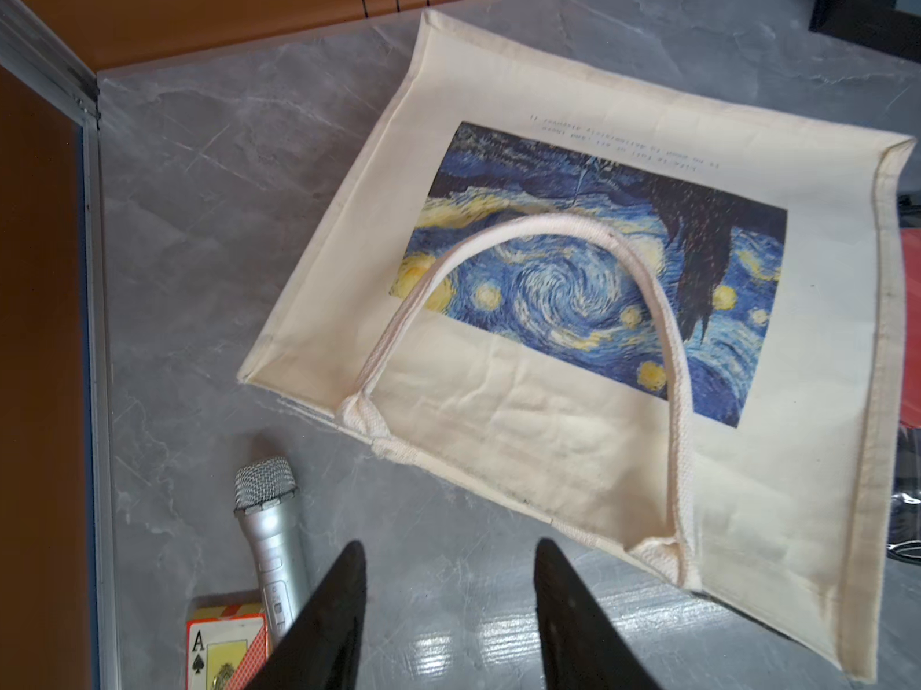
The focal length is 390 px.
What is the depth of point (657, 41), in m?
0.425
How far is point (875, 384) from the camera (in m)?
0.221
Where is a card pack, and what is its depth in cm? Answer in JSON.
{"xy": [223, 649], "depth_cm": 30.4}
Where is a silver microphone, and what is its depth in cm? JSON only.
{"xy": [269, 521], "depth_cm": 29.9}
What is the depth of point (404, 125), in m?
0.319
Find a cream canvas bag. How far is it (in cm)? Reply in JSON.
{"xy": [570, 420], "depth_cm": 23.1}
